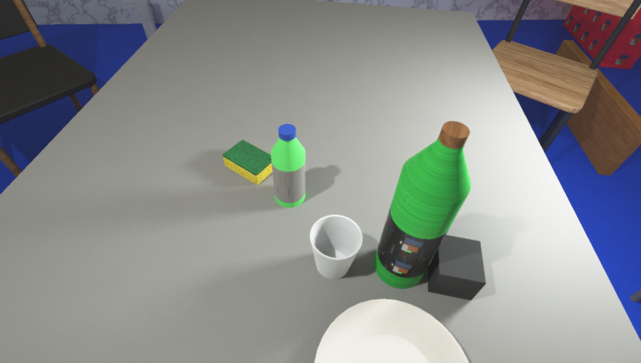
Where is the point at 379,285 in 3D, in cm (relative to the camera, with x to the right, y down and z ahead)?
(10.0, 17.8, 58.5)

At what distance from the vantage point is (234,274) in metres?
0.588

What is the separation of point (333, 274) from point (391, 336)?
129 mm

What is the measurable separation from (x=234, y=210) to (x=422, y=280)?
1.232 ft

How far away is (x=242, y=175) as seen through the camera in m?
0.737

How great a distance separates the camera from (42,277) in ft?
1.871

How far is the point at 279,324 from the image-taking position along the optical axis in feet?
1.752

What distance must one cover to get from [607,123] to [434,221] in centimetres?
184.1

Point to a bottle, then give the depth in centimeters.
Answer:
[288,168], 60.5 centimeters

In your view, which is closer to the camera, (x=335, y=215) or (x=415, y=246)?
(x=415, y=246)

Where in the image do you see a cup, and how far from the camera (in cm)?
[335,244], 61.4 cm

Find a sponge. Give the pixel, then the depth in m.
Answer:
[249,162], 0.722 m

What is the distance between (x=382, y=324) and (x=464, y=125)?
32.7cm

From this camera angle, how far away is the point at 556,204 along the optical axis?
0.723 metres

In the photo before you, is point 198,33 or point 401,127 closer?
point 401,127

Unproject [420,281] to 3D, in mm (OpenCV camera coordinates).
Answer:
(174, 174, 592)

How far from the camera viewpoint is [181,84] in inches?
38.22

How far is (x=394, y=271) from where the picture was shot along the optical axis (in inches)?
21.56

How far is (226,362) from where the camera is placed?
49.5 cm

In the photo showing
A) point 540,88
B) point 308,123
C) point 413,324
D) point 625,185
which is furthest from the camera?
point 625,185
